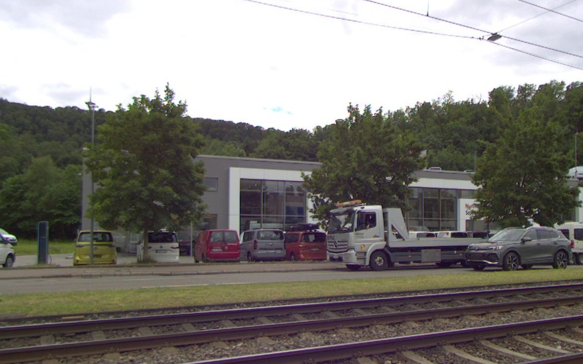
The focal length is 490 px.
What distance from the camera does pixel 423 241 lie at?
20912mm

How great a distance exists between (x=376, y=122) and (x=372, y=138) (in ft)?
2.76

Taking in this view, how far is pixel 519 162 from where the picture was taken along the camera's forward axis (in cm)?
2912

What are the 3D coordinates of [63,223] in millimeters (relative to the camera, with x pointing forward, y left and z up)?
(79771, 36589, -6383)

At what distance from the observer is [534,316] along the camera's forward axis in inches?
279

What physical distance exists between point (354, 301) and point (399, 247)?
11216mm

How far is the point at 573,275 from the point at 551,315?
7.53 meters

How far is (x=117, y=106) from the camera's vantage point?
22588 mm

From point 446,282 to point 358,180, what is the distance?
492 inches

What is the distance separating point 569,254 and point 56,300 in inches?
744

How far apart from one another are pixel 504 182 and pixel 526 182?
5.40ft

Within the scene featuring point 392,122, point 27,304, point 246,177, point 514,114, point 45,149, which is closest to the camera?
point 27,304

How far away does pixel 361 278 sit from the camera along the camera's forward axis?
11716mm

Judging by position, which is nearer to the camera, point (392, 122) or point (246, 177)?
point (392, 122)

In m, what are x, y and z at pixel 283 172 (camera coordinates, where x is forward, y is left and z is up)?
(38.29, 0.60, 0.67)

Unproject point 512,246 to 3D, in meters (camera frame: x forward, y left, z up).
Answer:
(18.14, -8.27, -2.32)

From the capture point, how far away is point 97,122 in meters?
21.2

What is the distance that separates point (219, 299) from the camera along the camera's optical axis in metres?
8.84

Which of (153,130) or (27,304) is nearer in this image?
(27,304)

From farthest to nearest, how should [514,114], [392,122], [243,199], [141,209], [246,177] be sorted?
[243,199]
[246,177]
[514,114]
[392,122]
[141,209]

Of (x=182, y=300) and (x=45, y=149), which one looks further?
(x=45, y=149)

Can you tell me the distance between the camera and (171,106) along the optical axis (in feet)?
72.4

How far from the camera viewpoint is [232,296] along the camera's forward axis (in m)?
8.98
